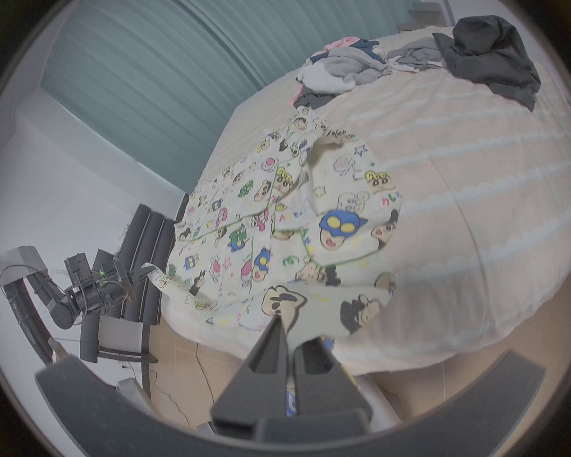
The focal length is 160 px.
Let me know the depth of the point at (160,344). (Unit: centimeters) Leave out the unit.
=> 102.1
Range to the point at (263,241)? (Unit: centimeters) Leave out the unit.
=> 24.7
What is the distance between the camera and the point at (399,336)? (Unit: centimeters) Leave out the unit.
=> 11.7
